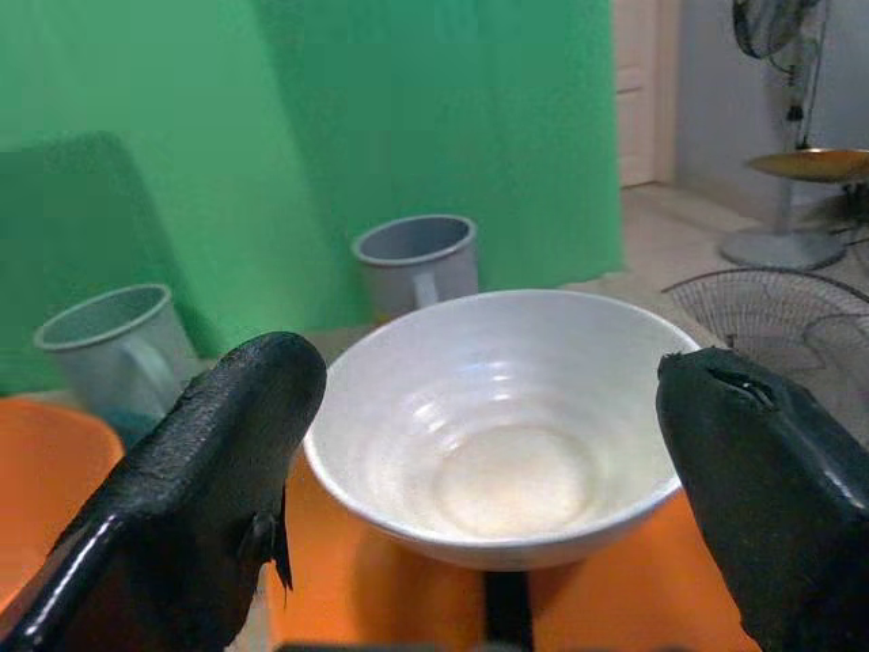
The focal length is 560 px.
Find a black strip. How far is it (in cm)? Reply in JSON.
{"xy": [508, 605], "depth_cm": 20.1}
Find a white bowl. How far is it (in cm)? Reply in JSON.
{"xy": [484, 428], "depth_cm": 27.5}
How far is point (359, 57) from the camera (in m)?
0.358
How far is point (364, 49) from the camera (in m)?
0.356
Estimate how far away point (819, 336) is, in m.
0.772
